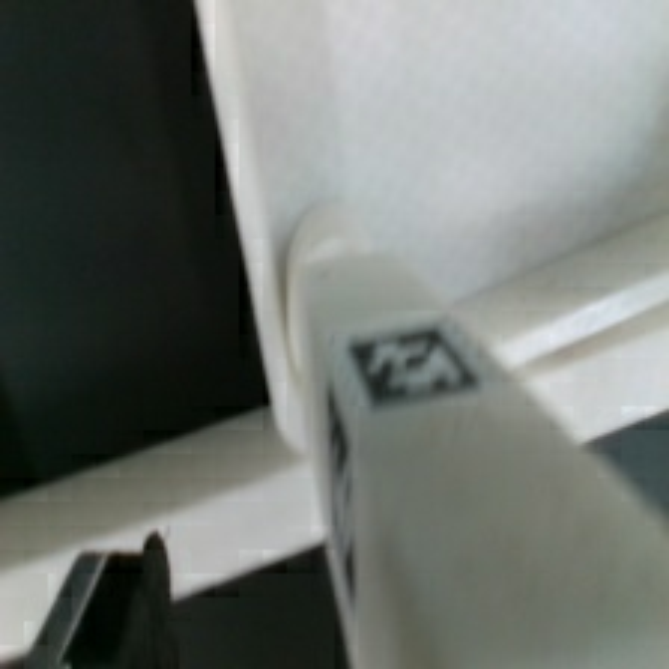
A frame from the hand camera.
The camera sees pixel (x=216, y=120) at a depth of 0.161 meters.
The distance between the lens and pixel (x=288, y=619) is 0.216 meters.
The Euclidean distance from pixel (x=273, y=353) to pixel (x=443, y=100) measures 0.080 meters.
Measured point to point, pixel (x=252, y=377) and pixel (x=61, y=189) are 0.075 meters apart.
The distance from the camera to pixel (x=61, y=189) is 0.161 meters.
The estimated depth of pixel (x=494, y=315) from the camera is 0.178 meters.
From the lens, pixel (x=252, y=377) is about 0.186 meters away.
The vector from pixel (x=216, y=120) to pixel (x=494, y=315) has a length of 0.108 meters.
